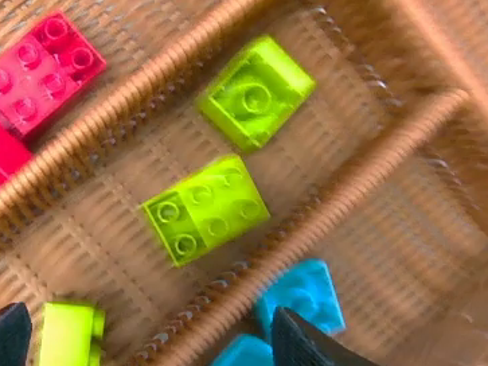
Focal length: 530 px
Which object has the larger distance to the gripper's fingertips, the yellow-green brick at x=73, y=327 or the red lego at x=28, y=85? red lego
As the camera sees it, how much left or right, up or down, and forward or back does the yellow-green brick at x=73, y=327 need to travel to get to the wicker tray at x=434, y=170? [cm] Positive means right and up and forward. 17.3, 7.1, 5.3
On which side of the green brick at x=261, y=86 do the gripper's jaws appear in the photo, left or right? left
